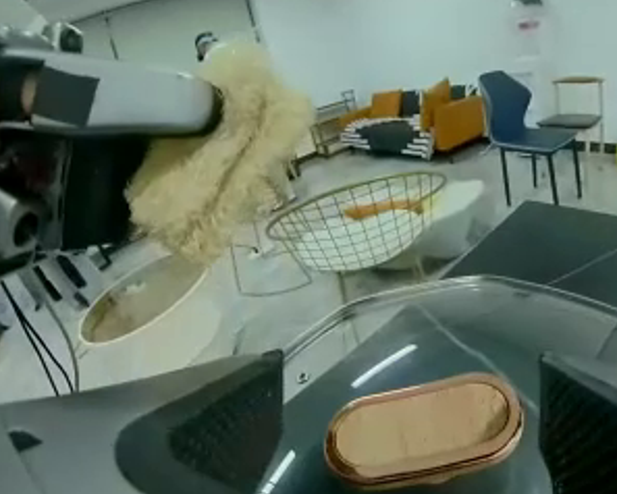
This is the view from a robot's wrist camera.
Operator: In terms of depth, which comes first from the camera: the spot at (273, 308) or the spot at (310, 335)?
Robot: The nearer one is the spot at (310, 335).
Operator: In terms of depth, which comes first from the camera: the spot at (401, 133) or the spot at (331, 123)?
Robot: The nearer one is the spot at (401, 133).
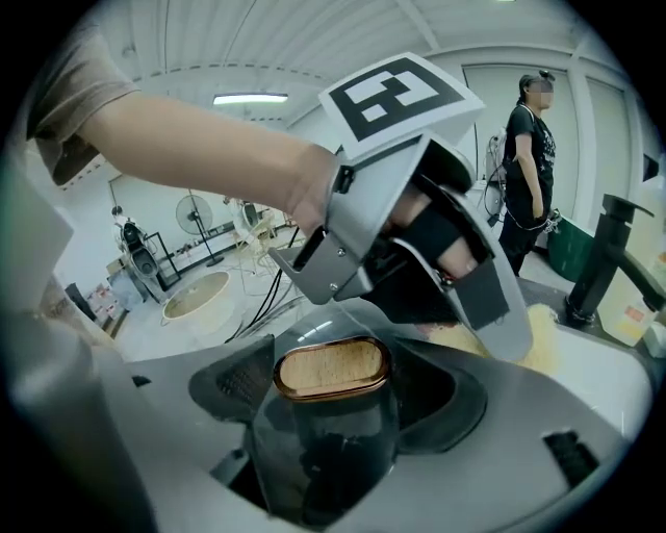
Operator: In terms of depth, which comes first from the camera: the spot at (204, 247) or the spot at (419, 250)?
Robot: The nearer one is the spot at (419, 250).
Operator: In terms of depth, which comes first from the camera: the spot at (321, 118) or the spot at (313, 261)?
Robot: The nearer one is the spot at (313, 261).
